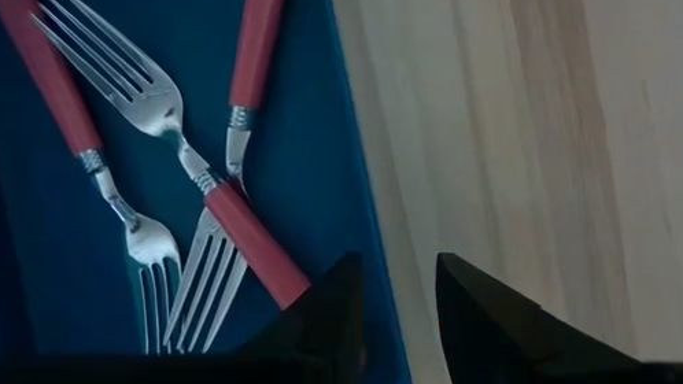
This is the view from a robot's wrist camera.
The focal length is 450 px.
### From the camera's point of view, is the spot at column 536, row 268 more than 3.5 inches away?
Yes.

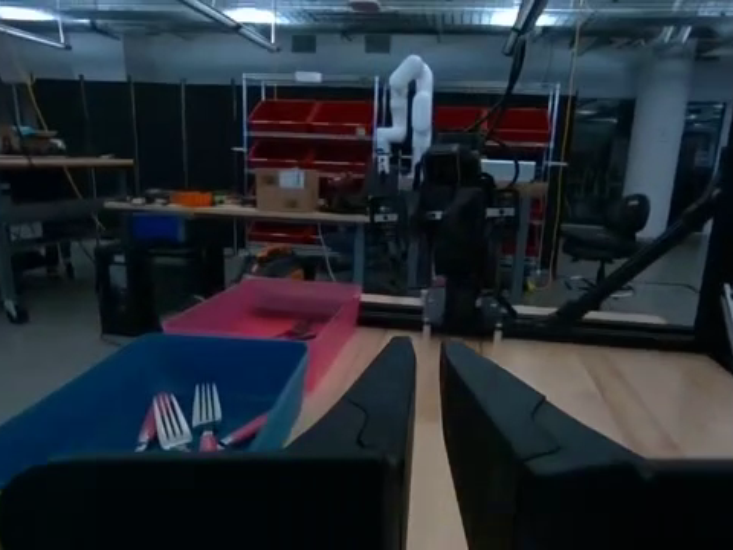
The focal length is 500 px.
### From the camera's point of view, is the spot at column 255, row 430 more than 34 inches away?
No.

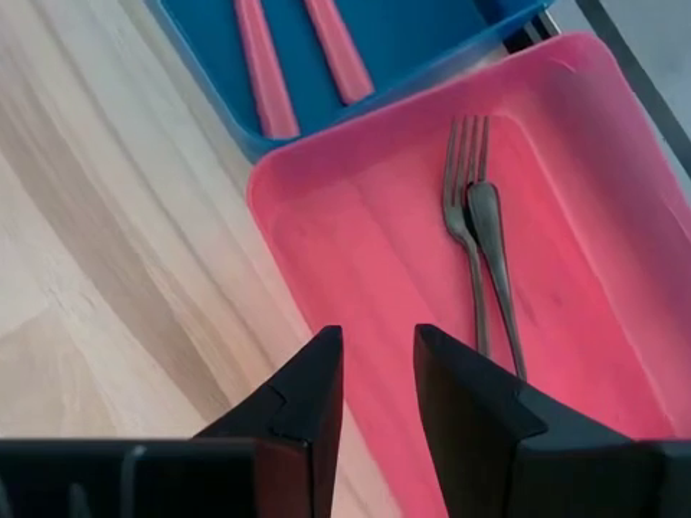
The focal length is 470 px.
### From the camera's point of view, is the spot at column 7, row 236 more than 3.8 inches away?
Yes.

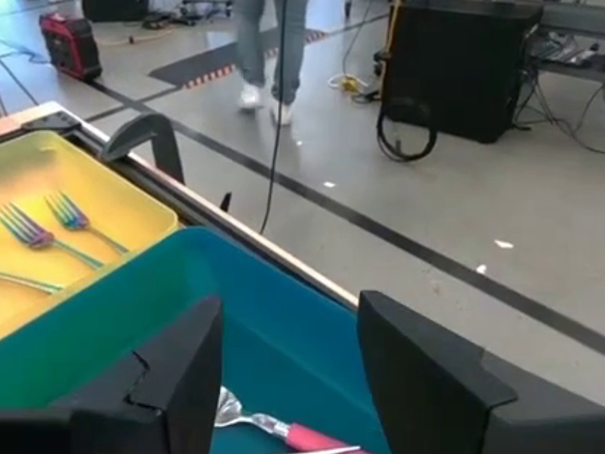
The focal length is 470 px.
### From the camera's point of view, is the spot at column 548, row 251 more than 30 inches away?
Yes.

